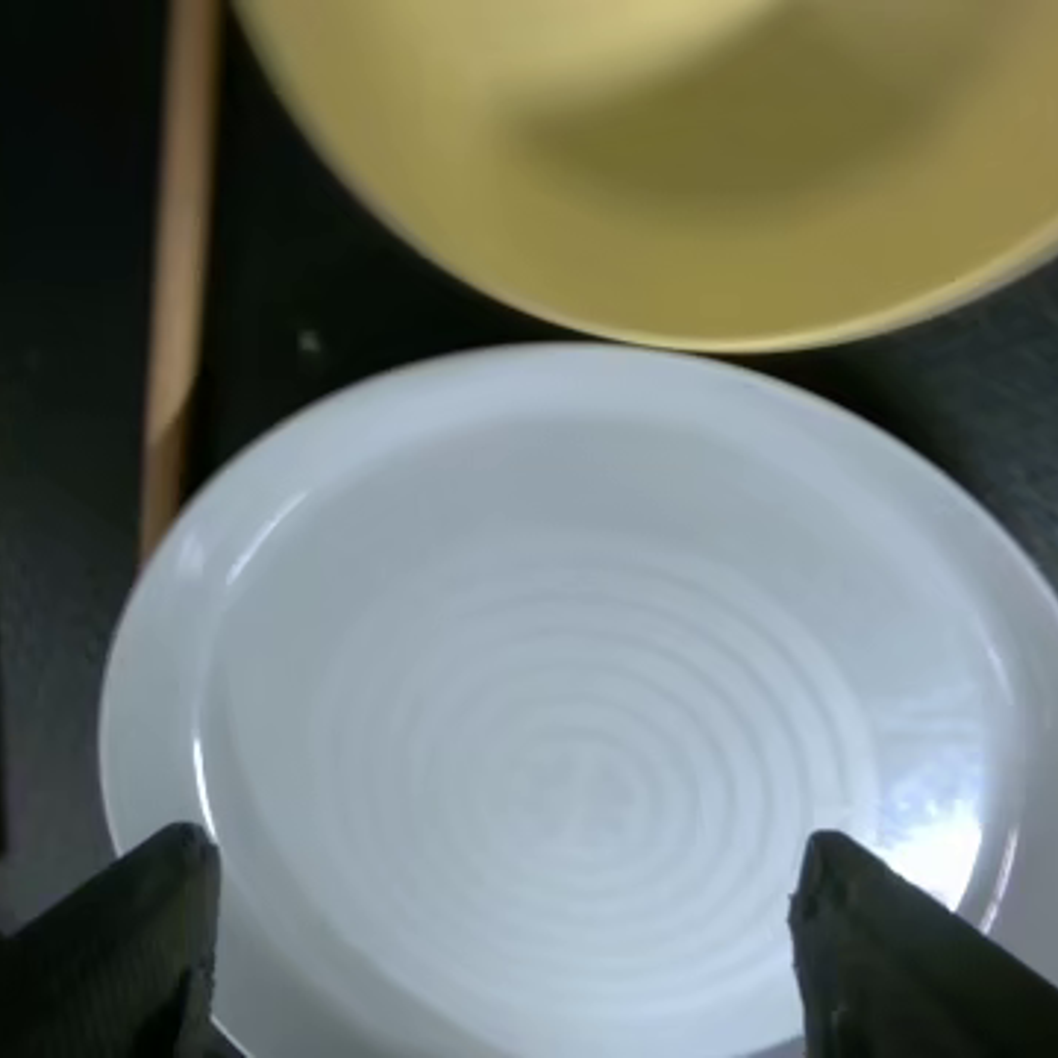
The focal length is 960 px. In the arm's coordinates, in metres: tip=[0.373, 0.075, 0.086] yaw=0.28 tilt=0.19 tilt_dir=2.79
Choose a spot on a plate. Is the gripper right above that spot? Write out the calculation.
Plate: at (583, 627)
Going straight down, the gripper lands at: (577, 569)
Gap right in the picture ≈ 0.002 m
Gap up in the picture ≈ -0.012 m
Picture right, in the arm's axes = (cos(yaw), sin(yaw)) = (cos(0.28), sin(0.28)) = (0.961, 0.276)
Picture up, in the arm's axes = (-sin(yaw), cos(yaw)) = (-0.276, 0.961)
Move = gap right × picture right + gap up × picture up = 0.002 × (0.961, 0.276) + (-0.012) × (-0.276, 0.961) = (0.005, -0.011) m
New position = tip + move = (0.373, 0.075) + (0.005, -0.011) = (0.378, 0.064) m
Distance to move = √(0.005² + (-0.011)²) = 0.012 m
Lined up (within 0.02 m)? 0.012 < 0.02, so yes
